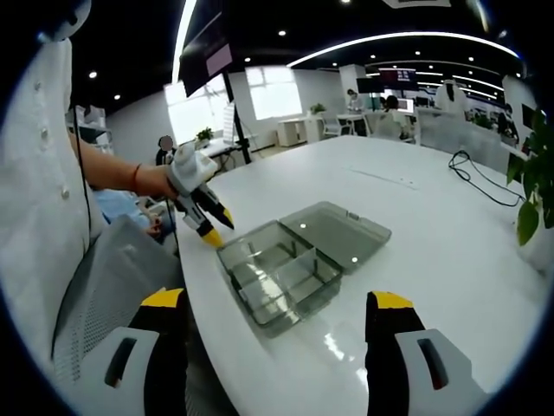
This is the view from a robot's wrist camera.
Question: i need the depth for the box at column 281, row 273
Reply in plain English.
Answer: The range from the camera to the box at column 281, row 273 is 22 cm.

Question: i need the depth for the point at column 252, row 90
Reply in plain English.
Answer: The range from the camera to the point at column 252, row 90 is 436 cm.

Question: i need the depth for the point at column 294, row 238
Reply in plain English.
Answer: The range from the camera to the point at column 294, row 238 is 28 cm.

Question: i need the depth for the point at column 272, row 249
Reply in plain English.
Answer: The range from the camera to the point at column 272, row 249 is 32 cm.

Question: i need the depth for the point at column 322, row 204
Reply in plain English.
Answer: The range from the camera to the point at column 322, row 204 is 36 cm.

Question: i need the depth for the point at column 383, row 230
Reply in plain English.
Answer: The range from the camera to the point at column 383, row 230 is 26 cm.

